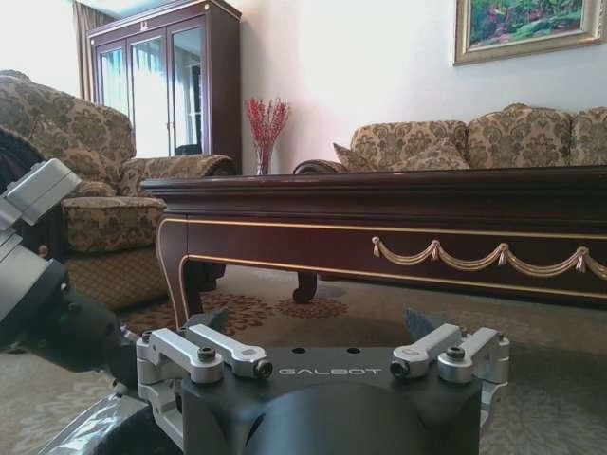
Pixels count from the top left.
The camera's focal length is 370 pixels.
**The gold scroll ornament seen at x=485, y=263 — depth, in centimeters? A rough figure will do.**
That's 64 centimeters.

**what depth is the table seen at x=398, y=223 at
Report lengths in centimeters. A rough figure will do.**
Maybe 71 centimeters.

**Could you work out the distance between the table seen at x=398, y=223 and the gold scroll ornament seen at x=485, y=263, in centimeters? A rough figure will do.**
They're about 16 centimeters apart.

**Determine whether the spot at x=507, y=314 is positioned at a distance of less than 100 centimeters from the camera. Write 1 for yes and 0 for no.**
0

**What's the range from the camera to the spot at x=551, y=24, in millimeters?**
Estimated at 2246 millimeters.

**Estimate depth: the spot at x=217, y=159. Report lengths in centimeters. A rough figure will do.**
That's 179 centimeters.

